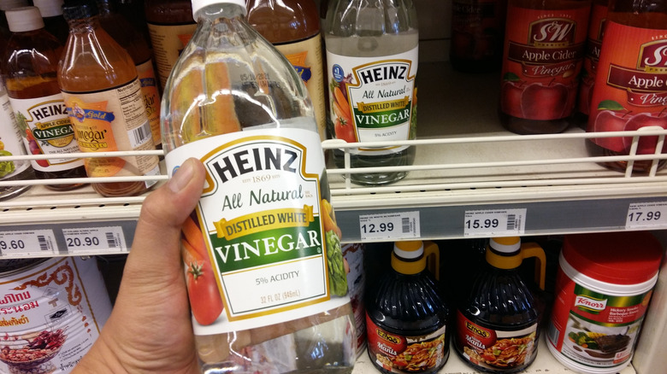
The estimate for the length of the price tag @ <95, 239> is 54 millimetres.
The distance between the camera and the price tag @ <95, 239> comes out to 686 millimetres.
